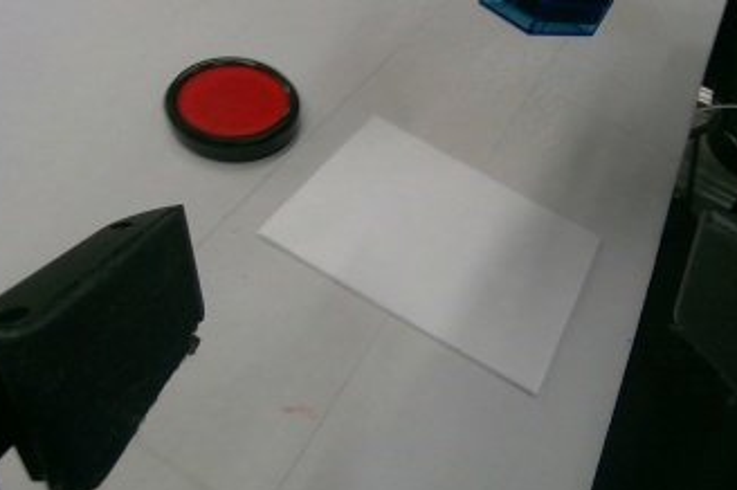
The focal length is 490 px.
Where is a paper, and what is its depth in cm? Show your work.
Location: (470, 261)
Opposite edges: (316, 173), (567, 317)
Span in the image = sqrt((567 - 316)**2 + (317 - 173)**2) = 289 px
True span ~ 14.8 cm
Depth = focal length * true span / span in the image = 490 * 14.8 / 289 = 25.1 cm
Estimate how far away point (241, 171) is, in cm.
25.0
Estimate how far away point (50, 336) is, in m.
0.056
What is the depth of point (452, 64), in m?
0.327
